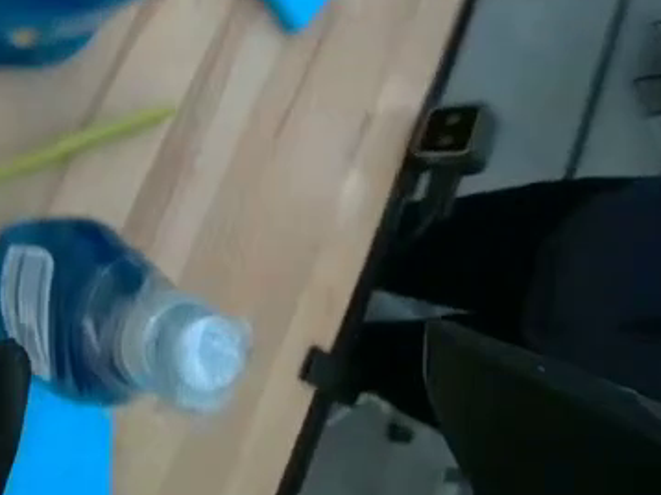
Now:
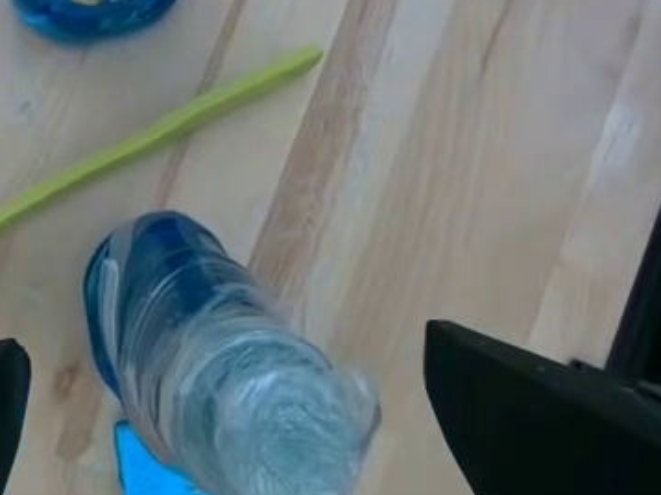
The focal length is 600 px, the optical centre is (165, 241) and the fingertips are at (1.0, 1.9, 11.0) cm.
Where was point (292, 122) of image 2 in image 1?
[148, 156]
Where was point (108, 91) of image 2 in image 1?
[12, 111]
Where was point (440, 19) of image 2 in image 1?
[253, 97]
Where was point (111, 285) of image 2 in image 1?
[39, 266]
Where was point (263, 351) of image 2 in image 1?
[192, 309]
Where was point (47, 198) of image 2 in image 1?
out of view
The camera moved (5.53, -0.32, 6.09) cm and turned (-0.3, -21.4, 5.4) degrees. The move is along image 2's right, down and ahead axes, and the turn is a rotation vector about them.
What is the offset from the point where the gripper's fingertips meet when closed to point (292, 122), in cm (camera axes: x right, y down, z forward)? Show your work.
In image 1: (148, 156)
Lens distortion: small
With the camera's turn undone = (148, 156) rotated by (0.3, 21.4, -5.4) degrees = (372, 139)
Shift in x = 372 - 292 = 80 px
Pixels from centre = 372 - 165 = 207 px
Depth = (focal length * move right - pixels from centre * move ahead) / shift = (600 * 5.53 - 207 * 6.09) / 80 = (3318 - 1260.63) / 80 = 2057.37 / 80 = 25.7 cm
Right of the camera = (x - centre x) * depth / focal length = (292 - 165) * 25.7 / 600 = 5.4 cm
Down from the camera = (y - centre y) * depth / focal length = (122 - 241) * 25.7 / 600 = -5.1 cm
From the fingertips = (right, down, depth) - fingertips = (5.4, -5.1, 25.7) - (1.0, 1.9, 11.0) = (4.4, -7.0, 14.7) cm
Would the fingertips close on that exact spot? no
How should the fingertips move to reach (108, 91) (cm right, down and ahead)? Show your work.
In image 1: (12, 111)
Lens distortion: small
With the camera's turn undone = (12, 111) rotated by (0.3, 21.4, -5.4) degrees = (228, 115)
Shift in x = 228 - 108 = 120 px
Pixels from centre = 228 - 165 = 63 px
Depth = (focal length * move right - pixels from centre * move ahead) / shift = (600 * 5.53 - 63 * 6.09) / 120 = (3318 - 383.67) / 120 = 2934.33 / 120 = 24.5 cm
Right of the camera = (x - centre x) * depth / focal length = (108 - 165) * 24.5 / 600 = -2.3 cm
Down from the camera = (y - centre y) * depth / focal length = (91 - 241) * 24.5 / 600 = -6.1 cm
From the fingertips = (right, down, depth) - fingertips = (-2.3, -6.1, 24.5) - (1.0, 1.9, 11.0) = (-3.3, -8.0, 13.5) cm
Would the fingertips close on that exact spot? no
